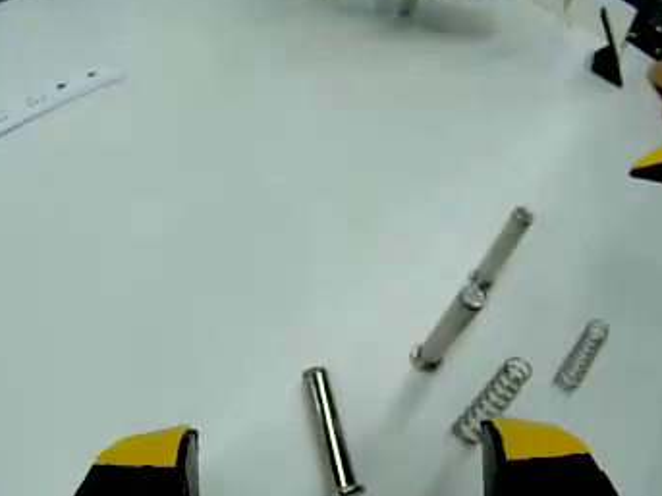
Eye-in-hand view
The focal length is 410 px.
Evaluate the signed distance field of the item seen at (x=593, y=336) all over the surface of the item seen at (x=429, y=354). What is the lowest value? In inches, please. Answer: around 2.9 inches
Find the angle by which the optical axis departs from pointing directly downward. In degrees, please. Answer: around 41°
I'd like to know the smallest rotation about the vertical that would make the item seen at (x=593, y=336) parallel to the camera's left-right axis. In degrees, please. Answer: around 41°
